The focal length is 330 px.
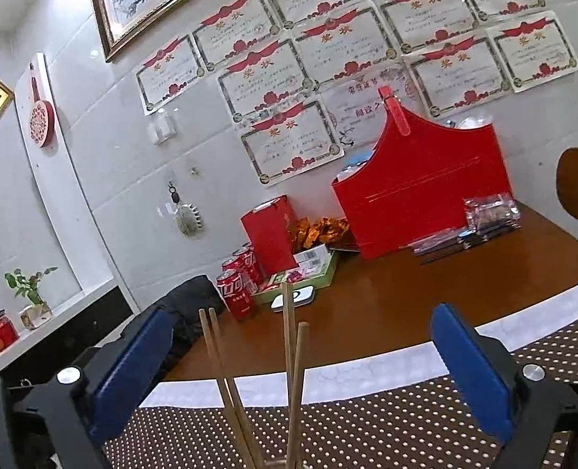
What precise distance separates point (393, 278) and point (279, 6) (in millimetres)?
816

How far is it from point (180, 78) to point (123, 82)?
279 mm

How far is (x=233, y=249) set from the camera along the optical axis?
1103 millimetres

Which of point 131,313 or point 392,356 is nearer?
point 392,356

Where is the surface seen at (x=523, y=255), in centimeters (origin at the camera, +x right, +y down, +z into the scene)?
(39.8, 4.3, 45.4)

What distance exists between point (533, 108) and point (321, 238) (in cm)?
73.1

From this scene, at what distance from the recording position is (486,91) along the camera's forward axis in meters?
0.719

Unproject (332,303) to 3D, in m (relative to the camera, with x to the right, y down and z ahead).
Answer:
(0.086, 0.139, 0.641)

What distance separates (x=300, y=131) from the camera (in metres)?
0.911

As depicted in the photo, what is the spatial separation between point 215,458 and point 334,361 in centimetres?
22.4

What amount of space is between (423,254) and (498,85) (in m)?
0.542

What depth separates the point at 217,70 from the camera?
0.913 m

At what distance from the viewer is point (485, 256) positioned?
0.520 m

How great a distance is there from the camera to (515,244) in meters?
0.496

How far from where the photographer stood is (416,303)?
502mm

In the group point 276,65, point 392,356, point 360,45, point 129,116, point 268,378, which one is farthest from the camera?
point 129,116

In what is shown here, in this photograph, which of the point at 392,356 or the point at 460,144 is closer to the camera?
the point at 392,356

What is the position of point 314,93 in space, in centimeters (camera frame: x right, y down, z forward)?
(7.1, -39.8, 86.3)

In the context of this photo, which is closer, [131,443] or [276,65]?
[131,443]

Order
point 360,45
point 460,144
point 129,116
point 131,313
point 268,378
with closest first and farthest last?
point 268,378, point 460,144, point 360,45, point 129,116, point 131,313

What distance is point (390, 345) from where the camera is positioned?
0.436 metres

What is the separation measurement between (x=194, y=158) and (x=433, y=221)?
762mm

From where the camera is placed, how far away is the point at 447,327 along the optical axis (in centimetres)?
9.6
